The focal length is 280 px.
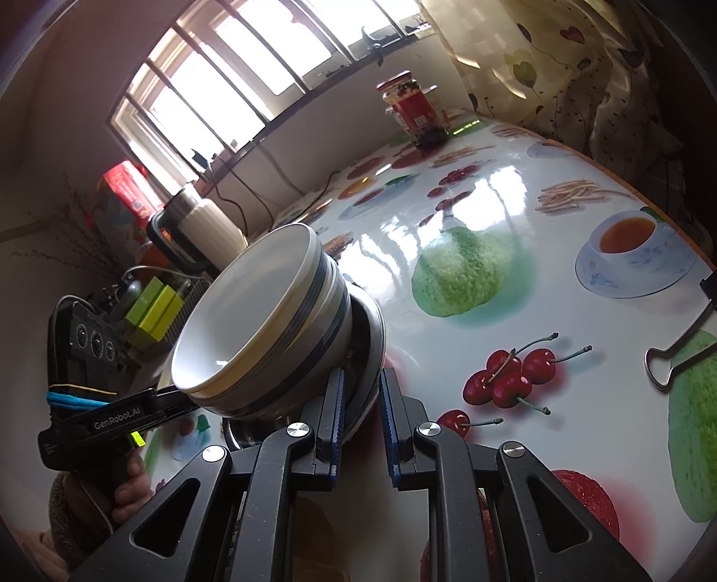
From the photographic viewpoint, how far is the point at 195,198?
527 millimetres

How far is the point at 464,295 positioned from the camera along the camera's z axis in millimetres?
166

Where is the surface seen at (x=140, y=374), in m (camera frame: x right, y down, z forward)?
(-0.763, 0.246, 0.717)

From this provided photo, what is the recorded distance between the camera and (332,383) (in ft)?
0.331

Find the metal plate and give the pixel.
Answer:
(374, 331)

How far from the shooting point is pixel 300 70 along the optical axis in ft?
1.719

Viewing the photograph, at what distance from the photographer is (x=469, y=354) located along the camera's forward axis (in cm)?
13.8

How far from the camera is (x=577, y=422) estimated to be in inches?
3.14

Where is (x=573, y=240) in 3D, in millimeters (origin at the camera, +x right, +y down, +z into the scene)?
(138, -41, 133)

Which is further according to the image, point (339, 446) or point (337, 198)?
point (337, 198)

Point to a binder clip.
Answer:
(676,353)

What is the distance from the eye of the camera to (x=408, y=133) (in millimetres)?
394

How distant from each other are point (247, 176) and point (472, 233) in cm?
71.3

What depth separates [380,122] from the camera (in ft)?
1.864

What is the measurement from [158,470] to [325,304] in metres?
0.378

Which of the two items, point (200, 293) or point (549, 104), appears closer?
point (549, 104)

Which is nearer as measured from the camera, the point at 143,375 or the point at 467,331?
the point at 467,331

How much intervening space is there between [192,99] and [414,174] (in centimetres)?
72.5

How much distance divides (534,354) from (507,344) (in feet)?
0.056
